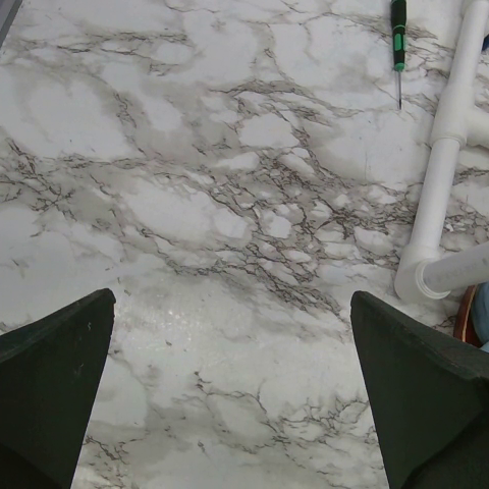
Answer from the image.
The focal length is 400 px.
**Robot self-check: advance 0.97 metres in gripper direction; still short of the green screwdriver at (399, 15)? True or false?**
false

